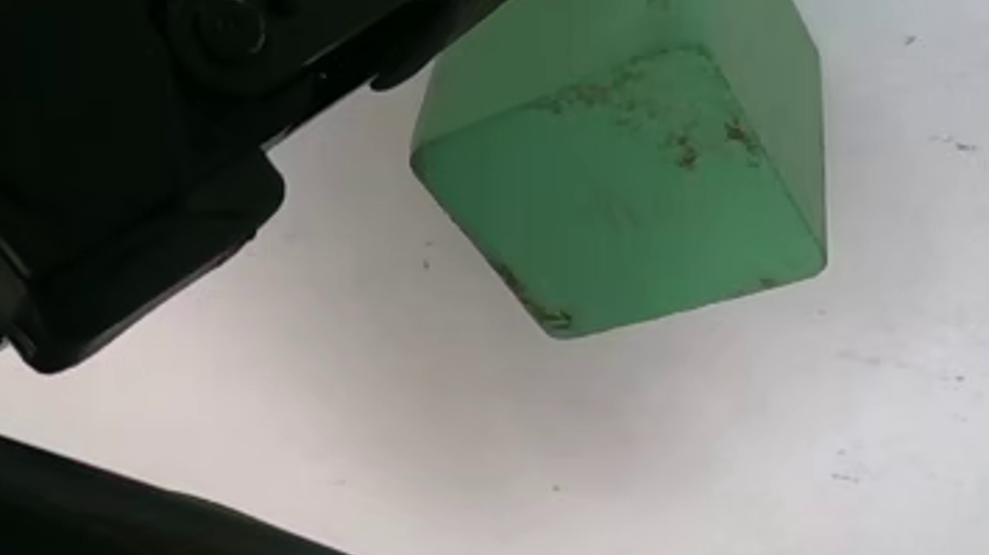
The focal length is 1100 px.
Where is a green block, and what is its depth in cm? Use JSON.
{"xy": [619, 135], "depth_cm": 14.8}
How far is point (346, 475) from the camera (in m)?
0.35
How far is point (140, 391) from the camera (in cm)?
33.9
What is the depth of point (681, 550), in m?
0.33
